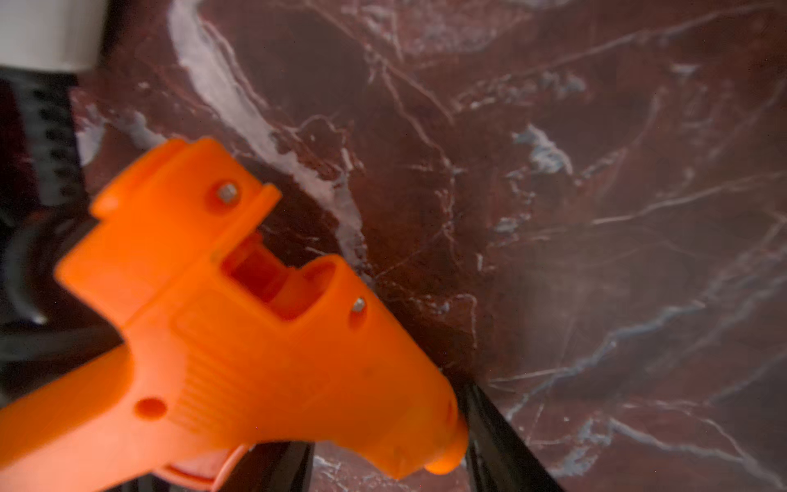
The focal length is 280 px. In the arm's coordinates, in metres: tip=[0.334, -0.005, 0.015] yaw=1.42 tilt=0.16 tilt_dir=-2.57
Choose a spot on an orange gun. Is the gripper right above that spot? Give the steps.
Orange gun: at (263, 351)
Where the gripper would land: (388, 400)
Gap right in the picture: about -0.021 m
Gap up in the picture: about 0.044 m
Picture right, in the arm's axes = (cos(yaw), sin(yaw)) = (cos(1.42), sin(1.42)) = (0.150, 0.989)
Picture up, in the arm's axes = (-sin(yaw), cos(yaw)) = (-0.989, 0.150)
Move = gap right * picture right + gap up * picture up = -0.021 * (0.150, 0.989) + 0.044 * (-0.989, 0.150) = (-0.047, -0.014) m
Goal = tip + move = (0.334, -0.005) + (-0.047, -0.014) = (0.287, -0.019) m
Distance to move = sqrt((-0.047)^2 + (-0.014)^2) = 0.049 m
Lined up (within 0.02 m)? 0.049 >= 0.02, so no
